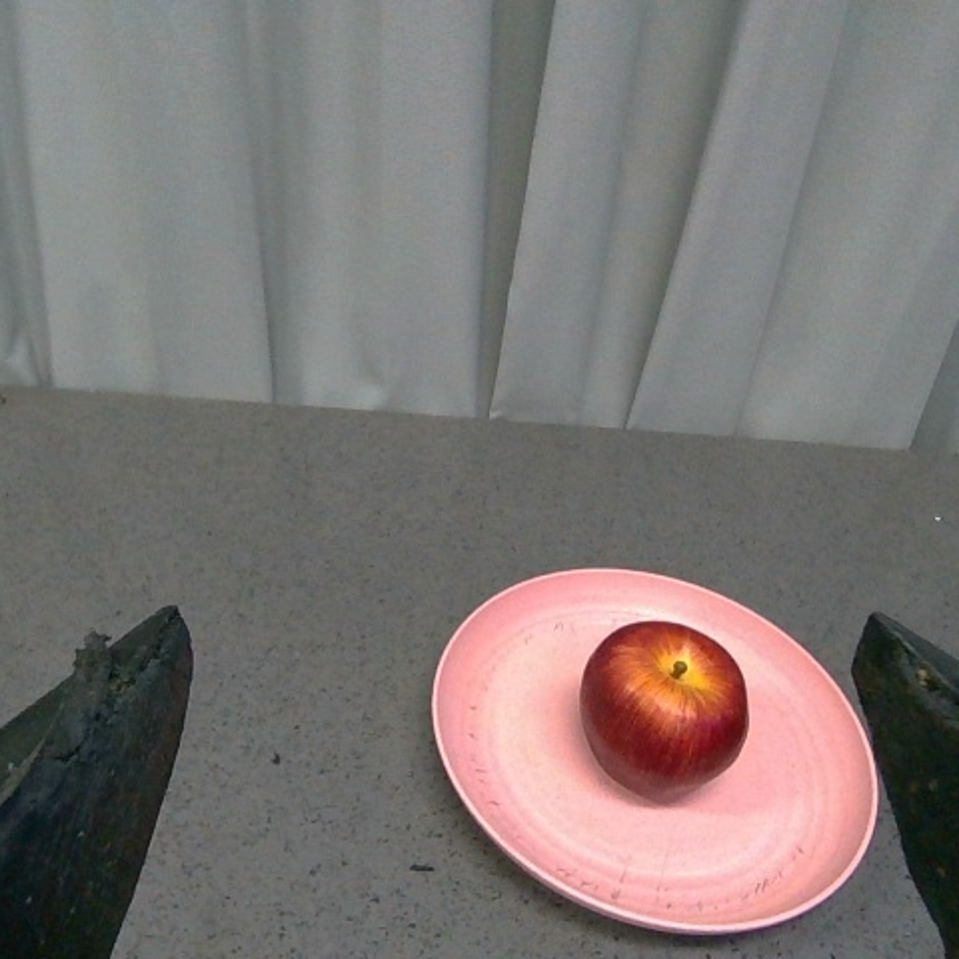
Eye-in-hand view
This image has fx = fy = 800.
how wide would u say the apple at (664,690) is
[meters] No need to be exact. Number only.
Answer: 0.08
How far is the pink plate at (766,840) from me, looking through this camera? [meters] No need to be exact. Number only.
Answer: 0.38
